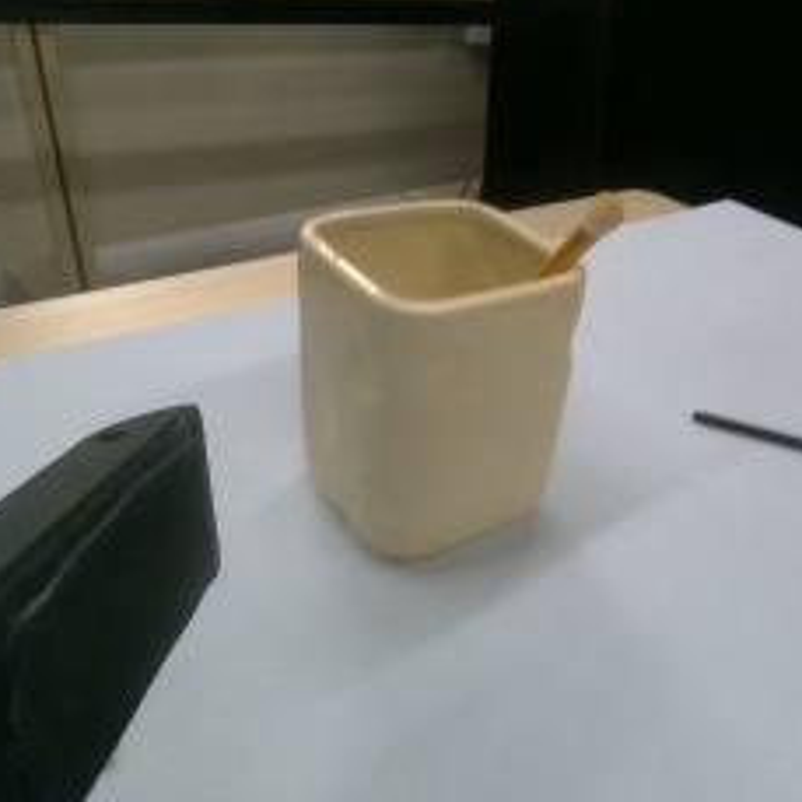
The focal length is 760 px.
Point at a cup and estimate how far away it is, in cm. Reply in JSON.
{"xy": [439, 330], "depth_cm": 22.7}
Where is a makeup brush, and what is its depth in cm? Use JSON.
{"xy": [604, 215], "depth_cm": 24.9}
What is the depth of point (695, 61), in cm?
130.7
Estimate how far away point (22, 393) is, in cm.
34.4
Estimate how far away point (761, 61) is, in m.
1.195
